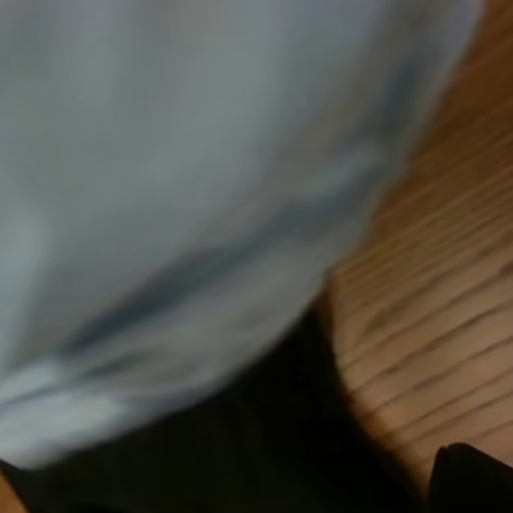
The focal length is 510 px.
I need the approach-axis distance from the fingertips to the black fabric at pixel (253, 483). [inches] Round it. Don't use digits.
four inches
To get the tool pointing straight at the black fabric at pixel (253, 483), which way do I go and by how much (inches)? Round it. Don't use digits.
one inch to the right, four inches down
